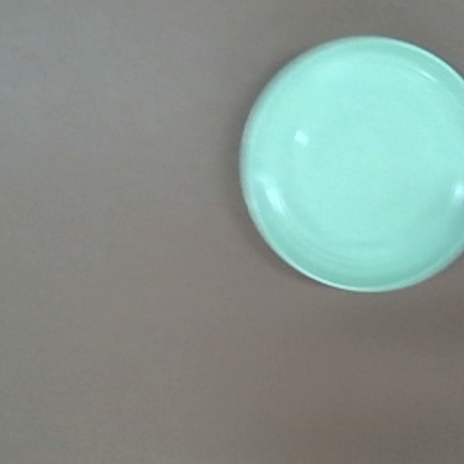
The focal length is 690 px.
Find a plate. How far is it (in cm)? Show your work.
Position in the image: (369, 153)
Edge pixels: (369, 38), (369, 289)
Apparent size = 289 - 38 = 251 px
True size: about 19.9 cm
Distance from the camera = focal length * true size / apparent size = 690 * 19.9 / 251 = 54.7 cm
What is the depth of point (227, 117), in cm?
55.8
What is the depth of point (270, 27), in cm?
54.6
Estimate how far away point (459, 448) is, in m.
0.628
